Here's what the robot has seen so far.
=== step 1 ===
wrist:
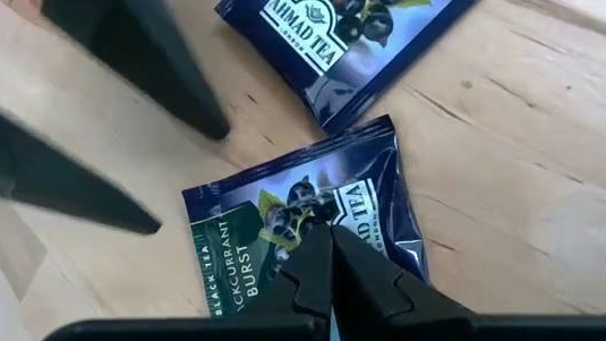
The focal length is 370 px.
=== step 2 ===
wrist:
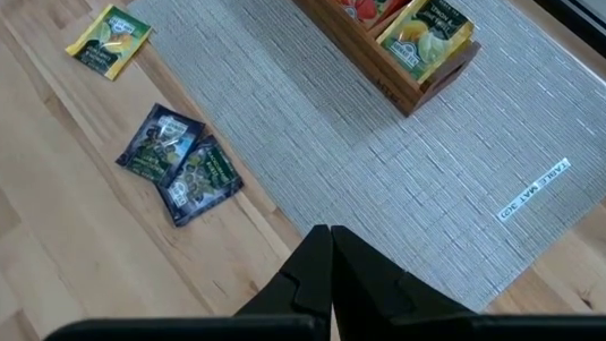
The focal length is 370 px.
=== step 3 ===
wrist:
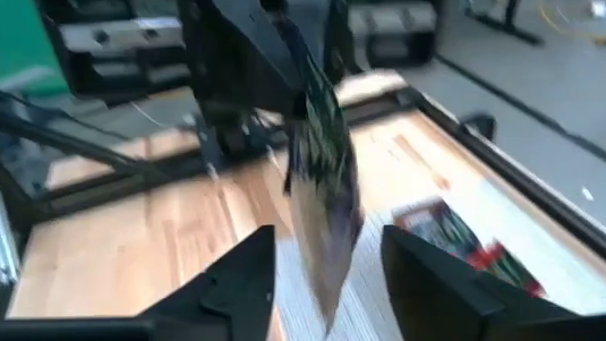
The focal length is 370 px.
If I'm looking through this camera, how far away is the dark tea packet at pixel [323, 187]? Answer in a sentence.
The camera is separated from the dark tea packet at pixel [323, 187] by 10.7 centimeters.

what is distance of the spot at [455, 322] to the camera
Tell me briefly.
The spot at [455, 322] is at a depth of 6.5 centimeters.

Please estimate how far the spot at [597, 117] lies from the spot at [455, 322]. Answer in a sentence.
In the real scene, the spot at [597, 117] and the spot at [455, 322] are separated by 258.7 centimeters, point to point.

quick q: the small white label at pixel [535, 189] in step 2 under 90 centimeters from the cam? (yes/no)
Yes.

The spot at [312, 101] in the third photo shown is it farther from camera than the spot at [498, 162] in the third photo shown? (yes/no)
No.

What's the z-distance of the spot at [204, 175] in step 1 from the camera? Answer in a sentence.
The camera's distance to the spot at [204, 175] in step 1 comes out to 10.8 centimeters.

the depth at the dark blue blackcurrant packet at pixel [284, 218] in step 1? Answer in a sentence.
The camera's distance to the dark blue blackcurrant packet at pixel [284, 218] in step 1 comes out to 9.9 centimeters.

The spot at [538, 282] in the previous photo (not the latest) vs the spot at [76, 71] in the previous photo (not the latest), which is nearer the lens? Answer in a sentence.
Between the spot at [538, 282] in the previous photo (not the latest) and the spot at [76, 71] in the previous photo (not the latest), the one closer to the camera is the spot at [538, 282] in the previous photo (not the latest).

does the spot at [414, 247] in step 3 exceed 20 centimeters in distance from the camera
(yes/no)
No.

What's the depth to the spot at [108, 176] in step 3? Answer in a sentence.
The spot at [108, 176] in step 3 is at a depth of 65.0 centimeters.

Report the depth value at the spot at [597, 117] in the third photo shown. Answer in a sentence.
Looking through the camera, the spot at [597, 117] in the third photo shown is about 205.3 centimeters away.

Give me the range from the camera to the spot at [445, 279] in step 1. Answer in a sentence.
The camera is separated from the spot at [445, 279] in step 1 by 8.7 centimeters.

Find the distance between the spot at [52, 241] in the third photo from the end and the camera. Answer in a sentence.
The estimated depth of the spot at [52, 241] in the third photo from the end from the camera is 13.0 centimeters.

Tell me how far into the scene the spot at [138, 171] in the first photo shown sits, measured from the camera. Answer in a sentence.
The distance from the camera to the spot at [138, 171] in the first photo shown is 11.8 centimeters.

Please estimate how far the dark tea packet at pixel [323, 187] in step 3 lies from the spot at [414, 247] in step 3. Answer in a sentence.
The real-world distance between the dark tea packet at pixel [323, 187] in step 3 and the spot at [414, 247] in step 3 is approximately 3.1 centimeters.

